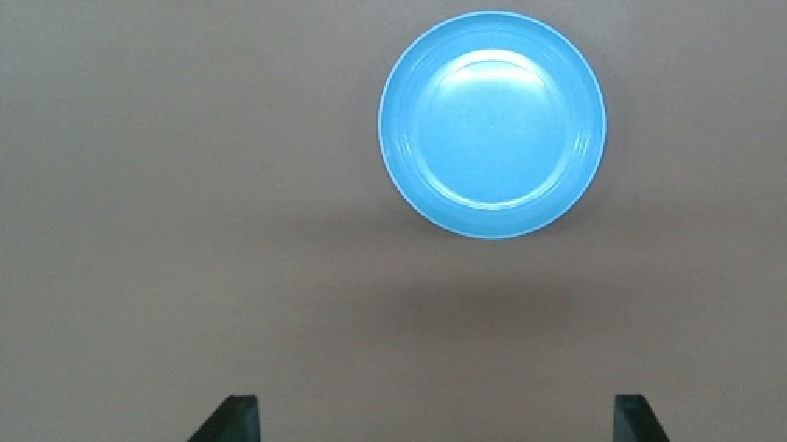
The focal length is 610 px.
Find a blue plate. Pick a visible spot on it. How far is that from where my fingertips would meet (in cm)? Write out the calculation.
Where the fingertips would meet: pixel (438, 409), depth ≈ 16.4 cm
Blue plate: pixel (493, 112), depth ≈ 53.7 cm
Ahead = object depth − fingertip depth = 53.7 − 16.4 = 37.3 cm
Right of the fingertips ≈ 2.6 cm
Down from the fingertips ≈ -12.3 cm
Straight-line distance = √(ahead² + right² + down²) = √(37.3² + 2.6² + (-12.3)²) = 39.4 cm
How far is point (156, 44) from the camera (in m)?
0.539
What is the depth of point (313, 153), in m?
0.551
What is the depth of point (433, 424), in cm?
58.3
